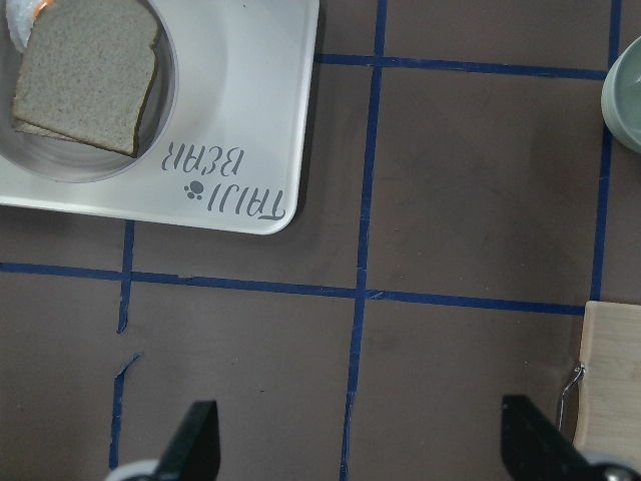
Camera distance of pixel (469, 245) in centimeters? Roughly is fine. Answer in JSON.
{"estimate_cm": 47}
Let me know the depth of pixel (50, 254). Give it in centimeters. Roughly is fine. Answer in JSON.
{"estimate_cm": 48}
Quick one: depth of pixel (568, 147) in centimeters? Roughly is fine. Answer in JSON.
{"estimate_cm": 47}
Say which is nearer to the lens: pixel (536, 457) or pixel (607, 427). Answer in JSON.
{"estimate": "pixel (536, 457)"}
